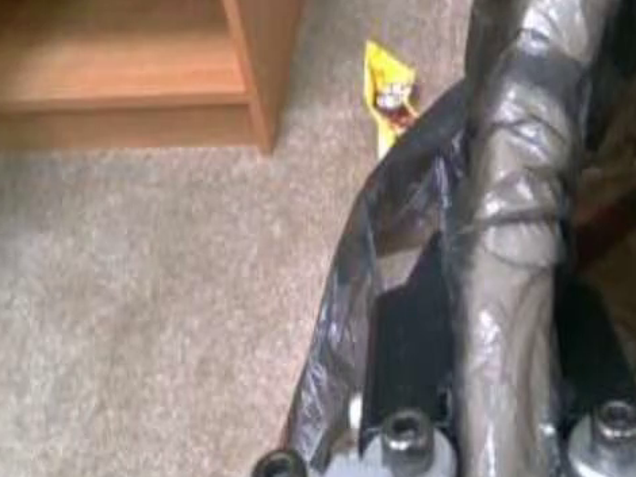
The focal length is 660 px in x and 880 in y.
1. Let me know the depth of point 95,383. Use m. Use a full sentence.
The camera is separated from point 95,383 by 0.664 meters.
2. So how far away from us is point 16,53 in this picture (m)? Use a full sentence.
The distance between the lens and point 16,53 is 0.823 meters.
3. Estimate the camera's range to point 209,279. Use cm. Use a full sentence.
Point 209,279 sits 69.2 centimeters from the camera.
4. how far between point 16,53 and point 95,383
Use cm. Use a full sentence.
Taking depth into account, point 16,53 and point 95,383 are 33.6 centimeters apart.
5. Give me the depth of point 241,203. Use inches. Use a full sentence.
From the viewpoint of this photo, point 241,203 is 28.7 inches away.
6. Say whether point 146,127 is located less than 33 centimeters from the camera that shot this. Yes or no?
No
